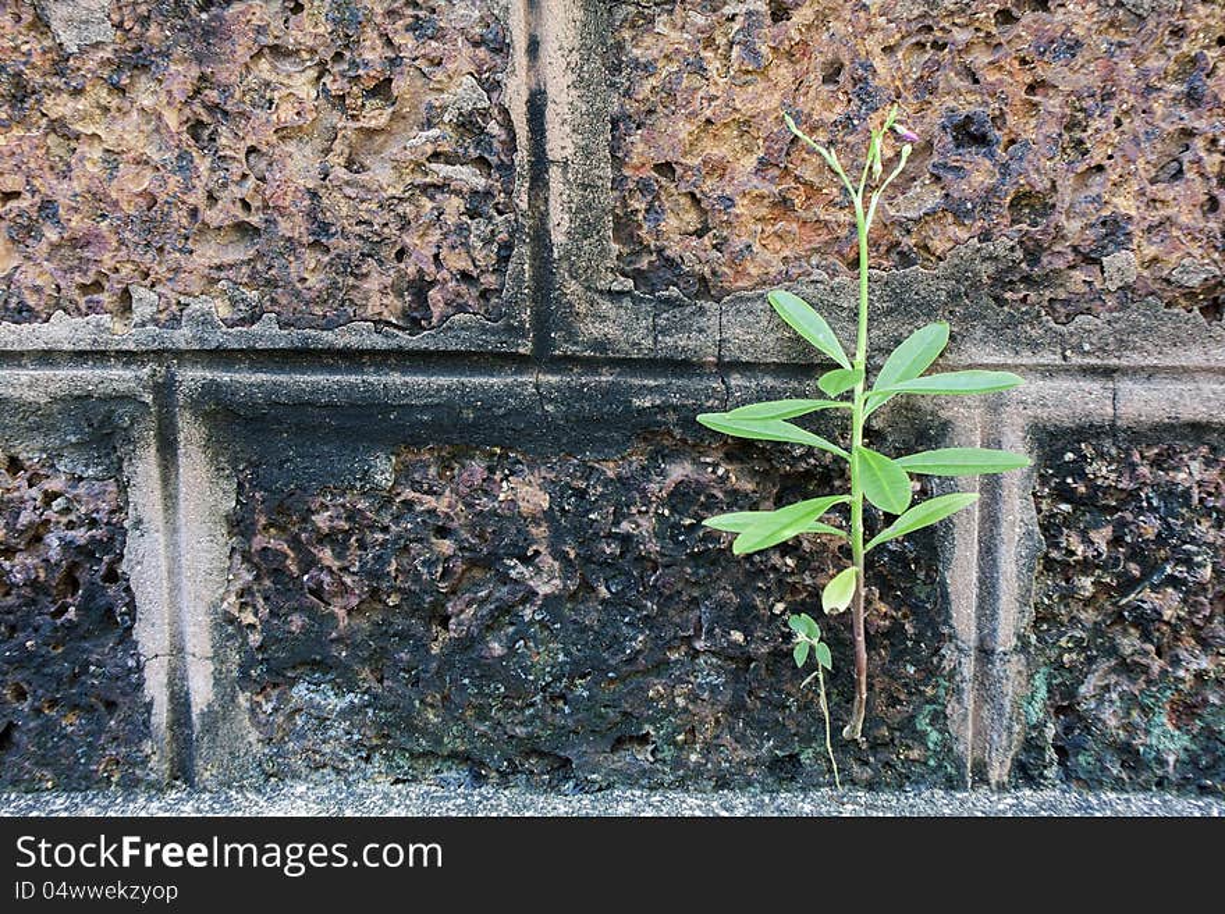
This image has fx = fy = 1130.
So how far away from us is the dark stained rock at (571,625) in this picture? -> about 51 centimetres
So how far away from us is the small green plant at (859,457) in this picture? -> about 45 centimetres
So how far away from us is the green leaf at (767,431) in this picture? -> about 45 centimetres
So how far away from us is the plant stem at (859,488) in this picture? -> about 46 centimetres
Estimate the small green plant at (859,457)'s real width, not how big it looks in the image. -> about 13 centimetres
